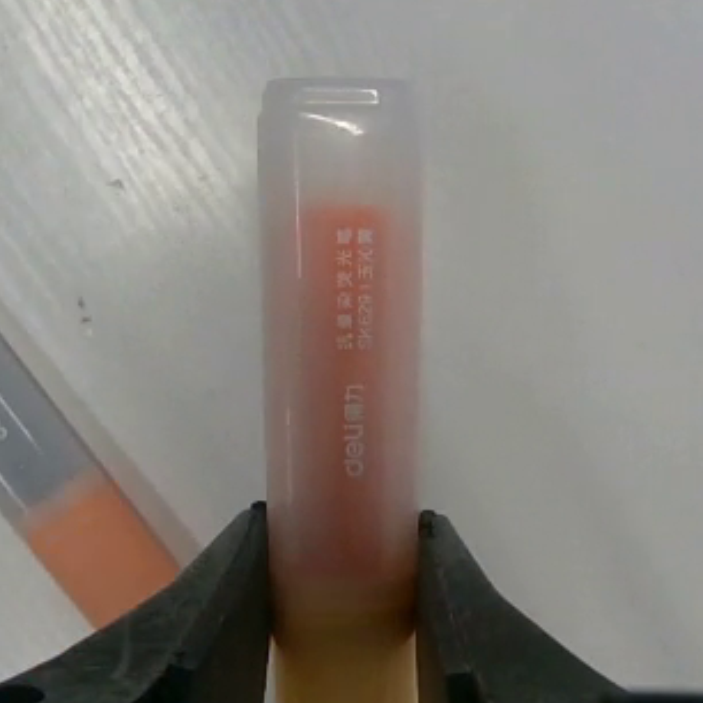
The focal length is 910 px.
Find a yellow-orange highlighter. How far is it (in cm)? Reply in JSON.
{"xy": [341, 138], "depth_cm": 12.5}
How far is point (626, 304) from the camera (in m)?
0.24
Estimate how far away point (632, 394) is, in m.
0.24
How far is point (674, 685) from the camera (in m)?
0.26
